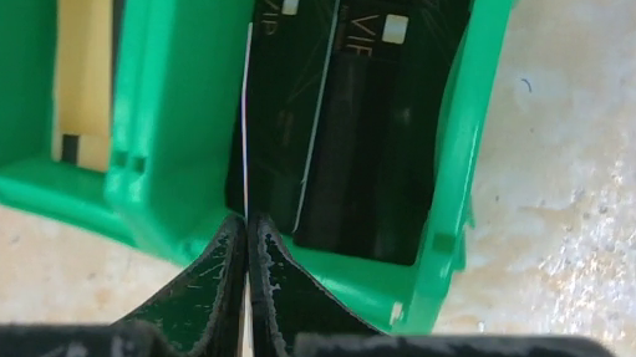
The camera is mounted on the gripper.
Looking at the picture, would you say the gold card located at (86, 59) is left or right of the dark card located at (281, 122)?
left
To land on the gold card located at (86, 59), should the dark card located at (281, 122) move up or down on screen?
up
